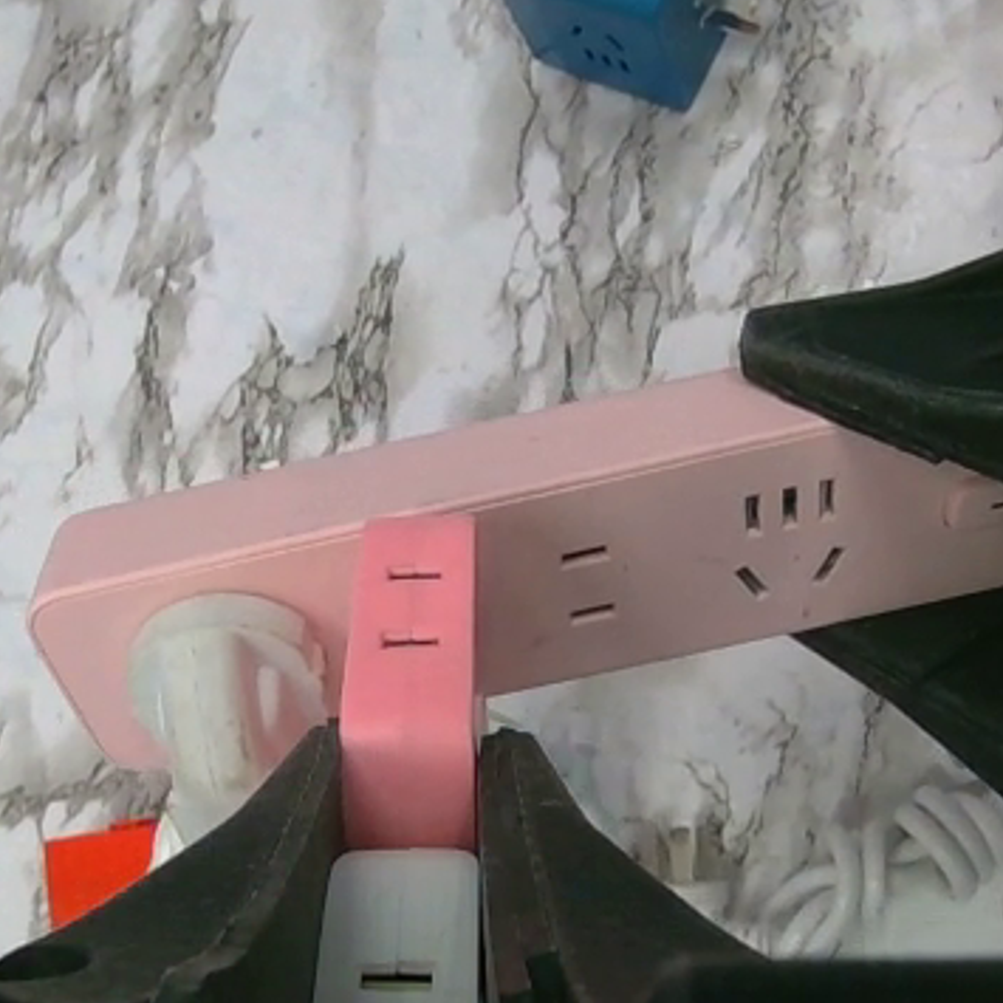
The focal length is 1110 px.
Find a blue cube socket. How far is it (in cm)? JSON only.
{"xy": [625, 9], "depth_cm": 31.6}
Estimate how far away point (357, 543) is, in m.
0.17
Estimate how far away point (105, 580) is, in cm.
17.6
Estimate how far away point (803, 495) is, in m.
0.18
